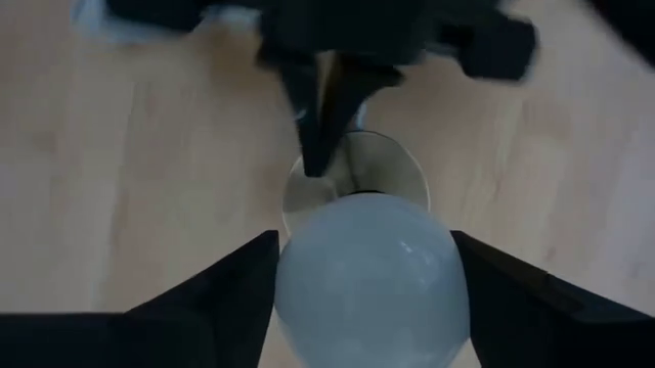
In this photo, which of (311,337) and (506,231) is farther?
(506,231)

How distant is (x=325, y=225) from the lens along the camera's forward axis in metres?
0.094

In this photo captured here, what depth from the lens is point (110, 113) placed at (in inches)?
8.36

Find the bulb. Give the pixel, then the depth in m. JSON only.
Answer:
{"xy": [368, 260], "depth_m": 0.087}

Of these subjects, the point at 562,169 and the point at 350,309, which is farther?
the point at 562,169

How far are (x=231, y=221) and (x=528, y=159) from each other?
0.211 metres

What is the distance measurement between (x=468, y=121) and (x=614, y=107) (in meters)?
0.107

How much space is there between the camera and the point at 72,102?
21.0cm

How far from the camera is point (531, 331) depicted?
0.217 ft

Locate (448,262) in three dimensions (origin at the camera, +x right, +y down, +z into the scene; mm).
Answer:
(33, 21, 90)

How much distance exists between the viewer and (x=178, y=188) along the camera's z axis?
0.221 m

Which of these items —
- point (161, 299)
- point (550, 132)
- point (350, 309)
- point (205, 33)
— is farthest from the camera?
point (550, 132)

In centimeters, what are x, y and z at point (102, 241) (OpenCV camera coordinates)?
(-15.2, 3.8, 22.3)

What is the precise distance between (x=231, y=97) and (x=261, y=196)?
68mm

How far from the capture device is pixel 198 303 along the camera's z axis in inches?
2.43

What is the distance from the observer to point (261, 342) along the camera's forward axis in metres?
0.089

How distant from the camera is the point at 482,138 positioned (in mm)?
229

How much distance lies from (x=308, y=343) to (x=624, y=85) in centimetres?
27.9
